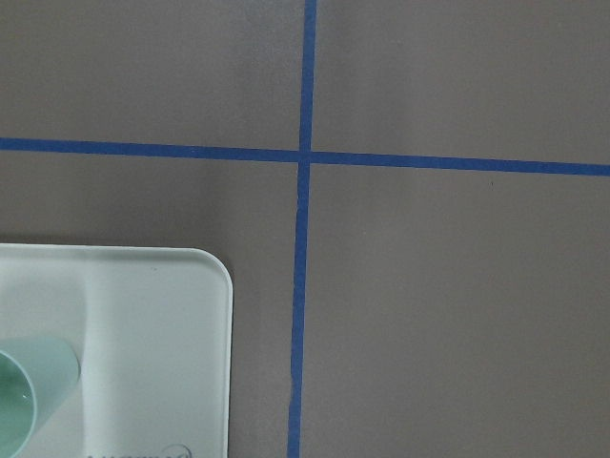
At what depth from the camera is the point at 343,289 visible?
0.369m

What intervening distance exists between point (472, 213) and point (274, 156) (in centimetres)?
17.5

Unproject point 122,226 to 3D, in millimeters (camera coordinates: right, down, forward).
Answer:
(-150, -1, 360)

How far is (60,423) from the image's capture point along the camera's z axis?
1.153ft

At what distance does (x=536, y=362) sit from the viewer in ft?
1.237

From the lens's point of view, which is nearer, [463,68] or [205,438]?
[205,438]

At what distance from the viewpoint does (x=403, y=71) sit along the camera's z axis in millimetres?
377

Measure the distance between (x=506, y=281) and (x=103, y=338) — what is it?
13.36 inches

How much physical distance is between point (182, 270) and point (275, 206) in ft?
0.304

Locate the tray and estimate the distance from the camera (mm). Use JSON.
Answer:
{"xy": [152, 333], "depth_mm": 357}

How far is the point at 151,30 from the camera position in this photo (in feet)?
1.200

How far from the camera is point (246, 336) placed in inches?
14.28

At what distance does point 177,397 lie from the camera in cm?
35.6

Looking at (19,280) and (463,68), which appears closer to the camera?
(19,280)

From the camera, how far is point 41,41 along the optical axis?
0.360m

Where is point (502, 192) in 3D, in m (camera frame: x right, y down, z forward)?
(0.170, -0.030, 0.379)

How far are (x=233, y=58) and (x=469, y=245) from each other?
25.5cm

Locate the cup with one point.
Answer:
(30, 397)
